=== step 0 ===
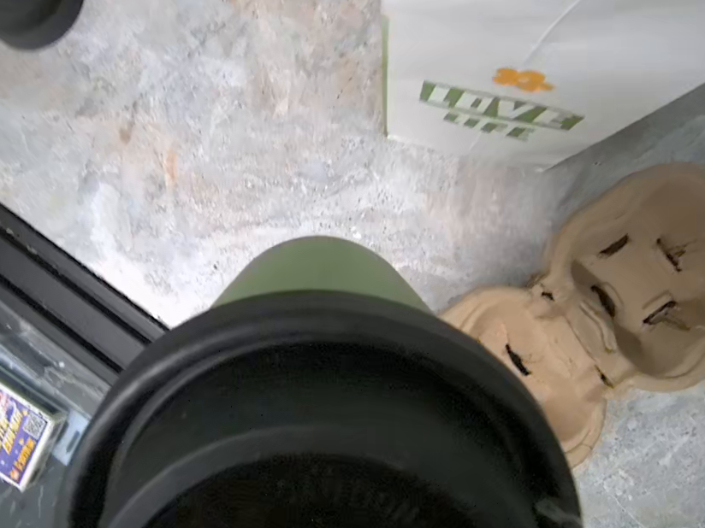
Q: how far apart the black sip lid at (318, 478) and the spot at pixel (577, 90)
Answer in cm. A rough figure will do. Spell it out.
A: Twenty-one centimetres.
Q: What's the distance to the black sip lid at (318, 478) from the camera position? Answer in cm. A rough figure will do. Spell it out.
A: Eight centimetres.
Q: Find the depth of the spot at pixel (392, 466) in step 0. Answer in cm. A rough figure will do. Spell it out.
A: Seven centimetres.
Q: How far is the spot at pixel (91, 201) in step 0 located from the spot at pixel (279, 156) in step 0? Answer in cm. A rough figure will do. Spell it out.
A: Fifteen centimetres.
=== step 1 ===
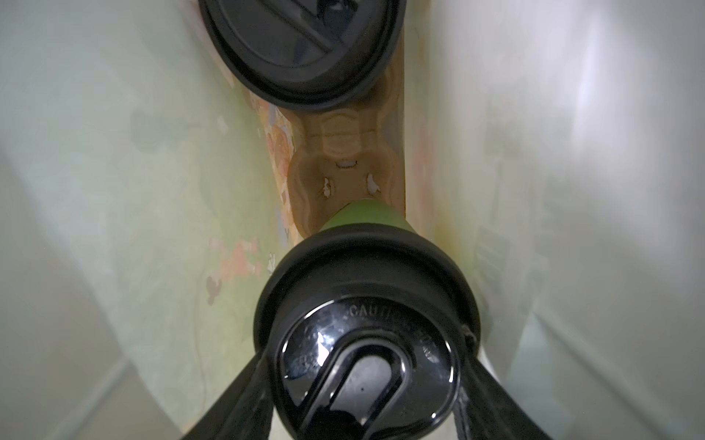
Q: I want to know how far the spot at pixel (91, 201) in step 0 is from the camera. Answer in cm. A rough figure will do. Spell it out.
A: Forty-three centimetres.
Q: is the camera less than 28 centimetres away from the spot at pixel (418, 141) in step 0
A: No.
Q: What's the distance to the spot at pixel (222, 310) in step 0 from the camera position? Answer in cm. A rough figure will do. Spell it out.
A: Nine centimetres.
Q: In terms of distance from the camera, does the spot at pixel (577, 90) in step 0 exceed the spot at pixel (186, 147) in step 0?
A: No.
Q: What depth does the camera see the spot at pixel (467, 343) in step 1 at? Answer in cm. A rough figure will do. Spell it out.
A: Nine centimetres.
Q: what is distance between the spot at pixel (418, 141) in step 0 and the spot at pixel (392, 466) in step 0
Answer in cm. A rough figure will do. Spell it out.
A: Thirty-three centimetres.
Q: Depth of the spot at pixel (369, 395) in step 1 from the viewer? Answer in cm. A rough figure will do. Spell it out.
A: Eight centimetres.
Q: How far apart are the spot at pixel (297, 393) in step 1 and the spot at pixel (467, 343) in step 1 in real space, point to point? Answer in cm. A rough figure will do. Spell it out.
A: Six centimetres.
